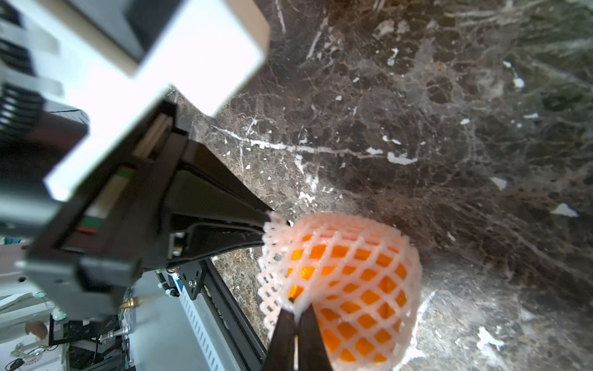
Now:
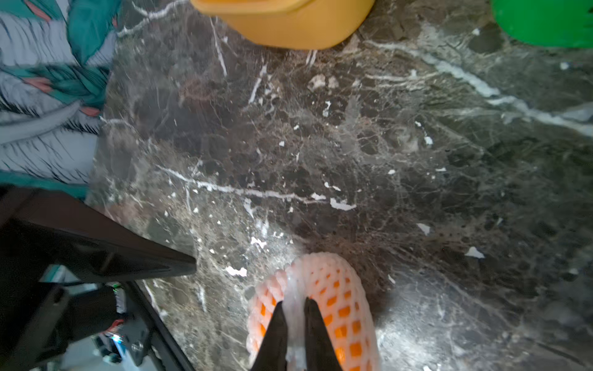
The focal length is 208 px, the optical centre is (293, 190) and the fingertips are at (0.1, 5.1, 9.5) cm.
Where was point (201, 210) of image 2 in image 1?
[253, 167]
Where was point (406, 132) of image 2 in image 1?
[489, 75]
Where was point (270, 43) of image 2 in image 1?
out of view
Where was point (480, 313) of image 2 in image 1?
[562, 277]
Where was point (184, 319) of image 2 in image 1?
[233, 264]
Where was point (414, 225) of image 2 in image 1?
[486, 179]
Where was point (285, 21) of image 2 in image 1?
out of view
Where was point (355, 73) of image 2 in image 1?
[431, 13]
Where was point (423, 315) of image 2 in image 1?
[486, 275]
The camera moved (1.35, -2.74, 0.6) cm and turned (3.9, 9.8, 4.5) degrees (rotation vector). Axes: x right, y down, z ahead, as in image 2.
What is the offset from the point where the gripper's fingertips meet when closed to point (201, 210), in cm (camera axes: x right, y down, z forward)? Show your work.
Match in image 1: (253, 167)
Lens distortion: small, but non-square pixels can throw off triangulation
Estimated depth ≈ 25.9 cm
Right of the camera ≈ -11.5 cm
Down from the camera ≈ 2.3 cm
From the fingertips = (right, down, depth) − fingertips = (-11.5, 2.3, 25.9) − (0.1, 5.1, 9.5) = (-11.6, -2.8, 16.4) cm
Would closing now pinch that exact spot? no
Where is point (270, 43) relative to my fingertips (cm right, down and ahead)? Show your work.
Match in image 1: out of view, so can't triangulate
Estimated depth ≈ 19.2 cm
Right of the camera ≈ -2.2 cm
Down from the camera ≈ -12.7 cm
From the fingertips = (right, down, depth) − fingertips = (-2.2, -12.7, 19.2) − (0.1, 5.1, 9.5) = (-2.3, -17.8, 9.7) cm
Would closing now pinch that exact spot? no
